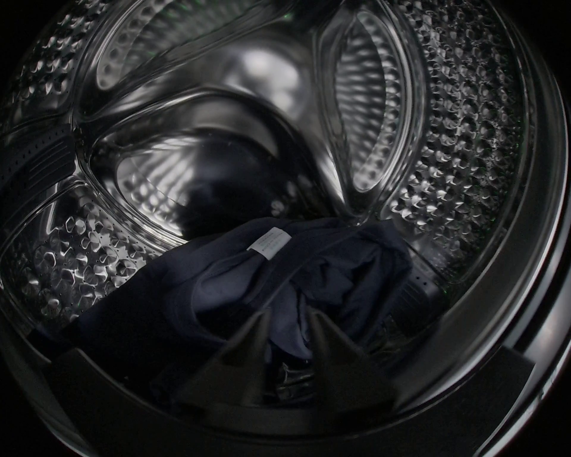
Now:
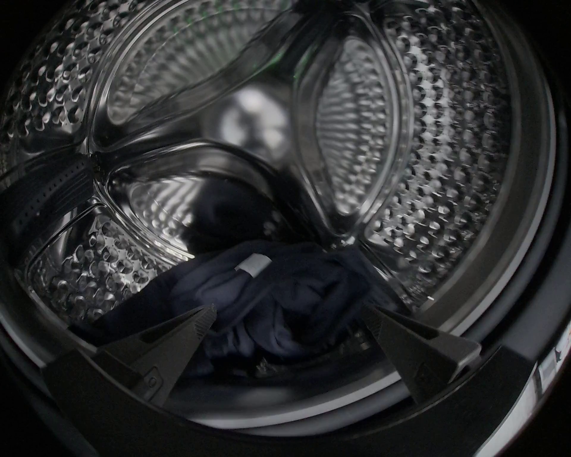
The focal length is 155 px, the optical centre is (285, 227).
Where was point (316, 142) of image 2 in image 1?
[338, 102]
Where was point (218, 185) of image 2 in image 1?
[220, 150]
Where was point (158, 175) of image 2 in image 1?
[150, 141]
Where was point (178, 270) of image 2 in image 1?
[170, 256]
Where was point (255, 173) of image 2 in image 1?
[266, 135]
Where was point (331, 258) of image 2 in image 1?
[362, 234]
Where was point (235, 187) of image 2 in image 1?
[242, 153]
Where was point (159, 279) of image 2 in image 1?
[147, 268]
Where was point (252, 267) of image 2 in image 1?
[267, 247]
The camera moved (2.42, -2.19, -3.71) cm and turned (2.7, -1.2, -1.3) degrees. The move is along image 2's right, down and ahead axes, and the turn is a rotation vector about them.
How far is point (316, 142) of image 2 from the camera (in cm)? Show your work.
Match in image 1: (338, 102)
Lens distortion: too large to triangulate
Estimated depth ≈ 17.5 cm
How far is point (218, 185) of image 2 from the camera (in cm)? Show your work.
Match in image 1: (220, 150)
Lens distortion: too large to triangulate
Estimated depth ≈ 19.1 cm
